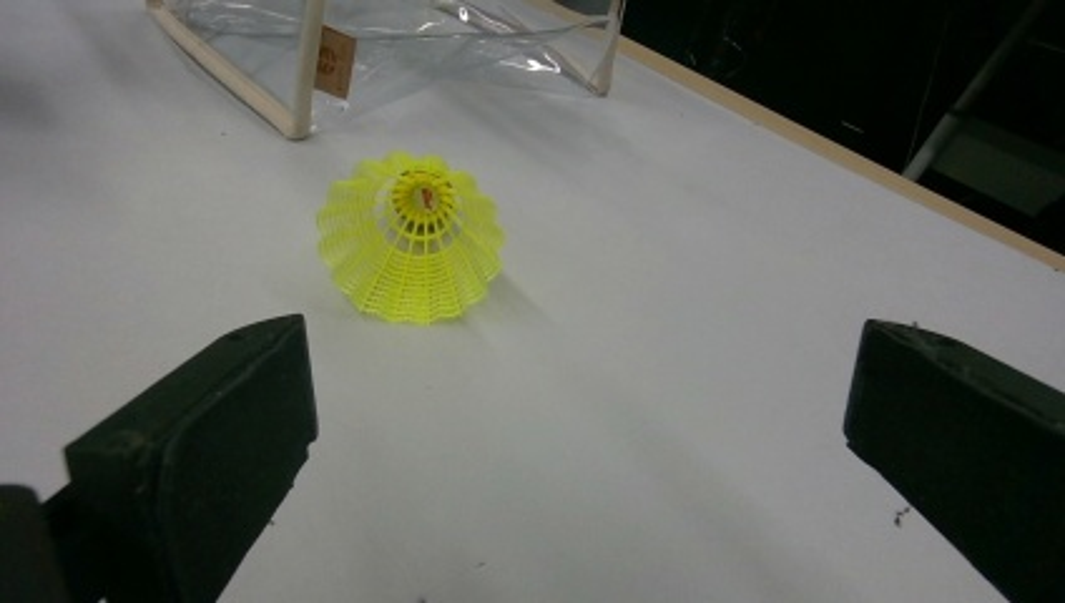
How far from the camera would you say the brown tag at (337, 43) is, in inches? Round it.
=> 11 in or so.
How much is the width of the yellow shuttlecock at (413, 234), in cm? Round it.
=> 6 cm wide.
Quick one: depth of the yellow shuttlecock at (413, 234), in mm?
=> Close to 230 mm.
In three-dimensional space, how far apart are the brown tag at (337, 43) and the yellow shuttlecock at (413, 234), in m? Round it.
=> Somewhere around 0.12 m.
